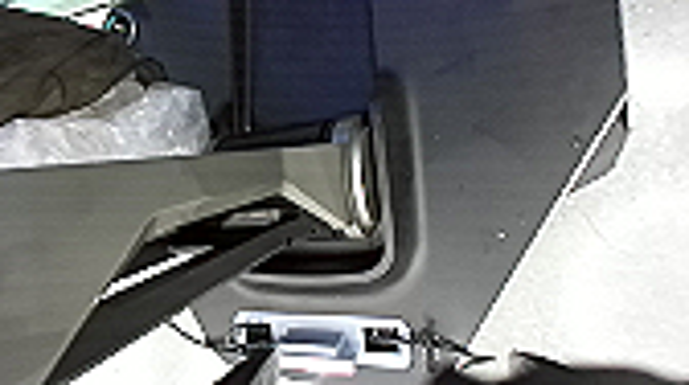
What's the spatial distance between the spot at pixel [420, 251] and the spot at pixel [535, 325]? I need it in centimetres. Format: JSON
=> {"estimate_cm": 41.8}
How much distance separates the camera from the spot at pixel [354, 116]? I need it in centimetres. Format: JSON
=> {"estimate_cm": 36.7}
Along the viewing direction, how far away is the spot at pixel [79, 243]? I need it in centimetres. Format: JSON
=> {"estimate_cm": 13.2}
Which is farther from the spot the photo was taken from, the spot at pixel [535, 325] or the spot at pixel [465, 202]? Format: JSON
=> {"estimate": "spot at pixel [535, 325]"}
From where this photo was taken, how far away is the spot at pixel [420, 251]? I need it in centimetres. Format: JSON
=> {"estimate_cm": 39.3}
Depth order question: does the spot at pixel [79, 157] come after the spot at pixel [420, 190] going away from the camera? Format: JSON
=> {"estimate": false}
